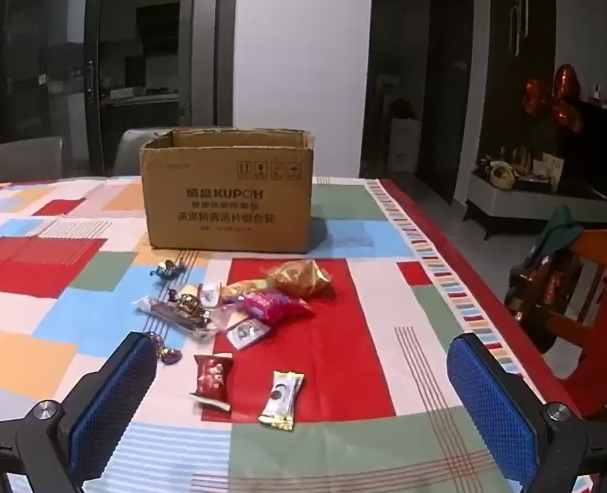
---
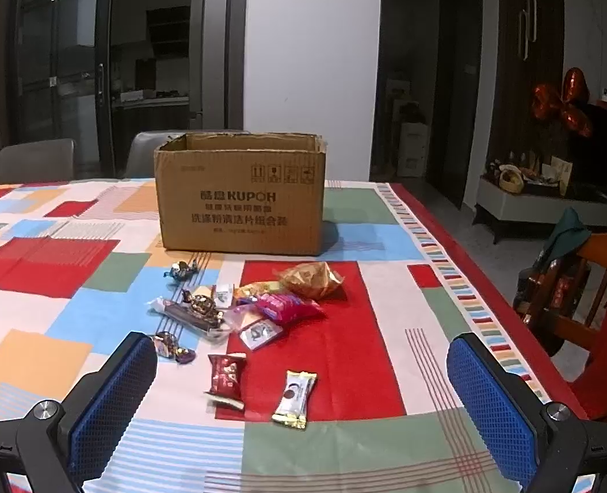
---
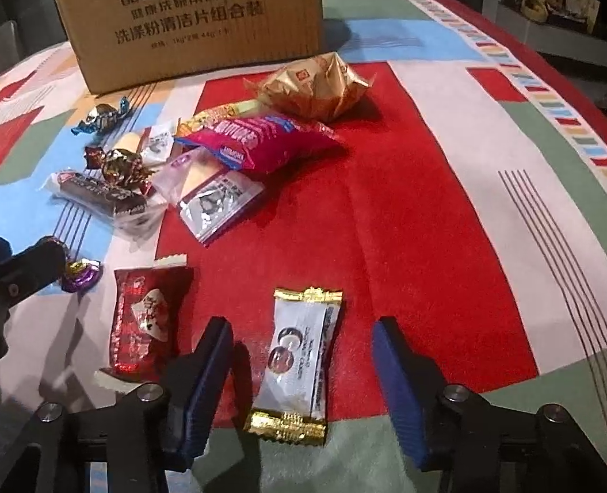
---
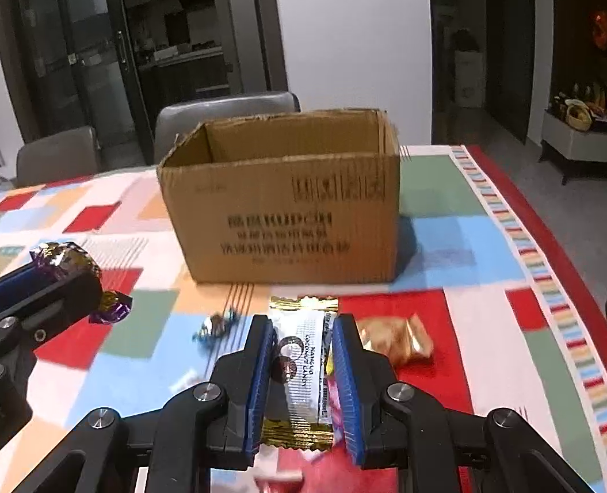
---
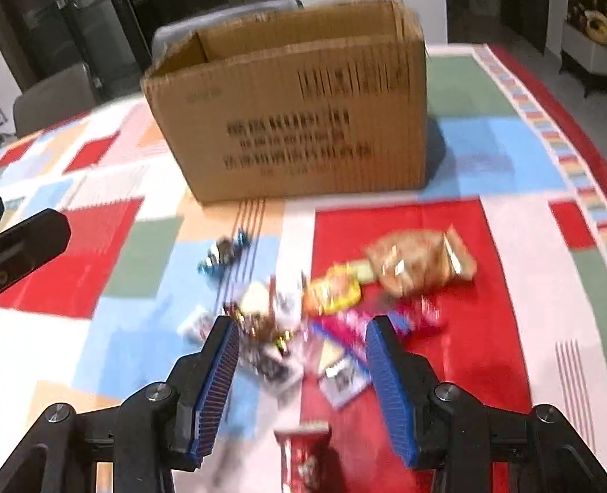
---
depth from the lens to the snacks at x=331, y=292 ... 25.4 centimeters
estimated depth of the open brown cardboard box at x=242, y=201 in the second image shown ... 46.5 centimeters
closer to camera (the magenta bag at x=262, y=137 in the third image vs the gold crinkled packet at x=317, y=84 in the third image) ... The magenta bag
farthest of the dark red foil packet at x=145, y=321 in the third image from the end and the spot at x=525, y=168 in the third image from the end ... The spot at x=525, y=168 in the third image from the end
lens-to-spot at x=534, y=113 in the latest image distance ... 36.6 centimeters
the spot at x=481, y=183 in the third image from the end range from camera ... 17.2 centimeters
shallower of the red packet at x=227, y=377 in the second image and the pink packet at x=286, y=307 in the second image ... The red packet
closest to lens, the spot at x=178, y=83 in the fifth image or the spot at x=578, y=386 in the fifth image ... The spot at x=578, y=386 in the fifth image
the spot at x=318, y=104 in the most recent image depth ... 25.6 centimeters
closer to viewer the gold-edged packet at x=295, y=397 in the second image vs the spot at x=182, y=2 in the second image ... The gold-edged packet at x=295, y=397 in the second image
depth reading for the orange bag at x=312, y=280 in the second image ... 39.3 centimeters
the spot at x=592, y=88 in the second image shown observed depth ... 201.4 centimeters
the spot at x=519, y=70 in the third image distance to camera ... 26.0 centimeters
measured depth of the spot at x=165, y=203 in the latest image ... 38.8 centimeters
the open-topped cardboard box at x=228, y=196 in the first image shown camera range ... 45.4 centimeters
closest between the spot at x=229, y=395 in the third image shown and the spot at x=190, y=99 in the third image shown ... The spot at x=229, y=395 in the third image shown
